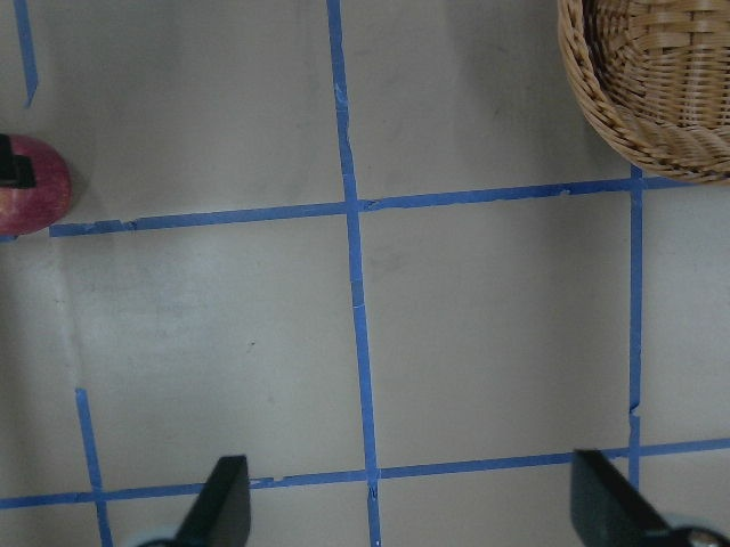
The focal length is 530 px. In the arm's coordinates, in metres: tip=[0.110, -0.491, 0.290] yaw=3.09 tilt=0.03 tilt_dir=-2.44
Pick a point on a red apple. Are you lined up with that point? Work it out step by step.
Red apple: pixel (29, 210)
Spot straight below the gripper: (375, 309)
Error right in the picture ~ -0.249 m
Error up in the picture ~ 0.089 m
Picture right, in the arm's axes = (cos(yaw), sin(yaw)) = (cos(3.09), sin(3.09)) = (-0.999, 0.052)
Picture up, in the arm's axes = (-sin(yaw), cos(yaw)) = (-0.052, -0.999)
Move = error right * picture right + error up * picture up = -0.249 * (-0.999, 0.052) + 0.089 * (-0.052, -0.999) = (0.244, -0.102) m
New position = tip + move = (0.110, -0.491) + (0.244, -0.102) = (0.354, -0.593) m
Length of the move = sqrt(0.244**2 + (-0.102)**2) = 0.264 m
Lined up (within 0.02 m)? 0.264 >= 0.02, so no
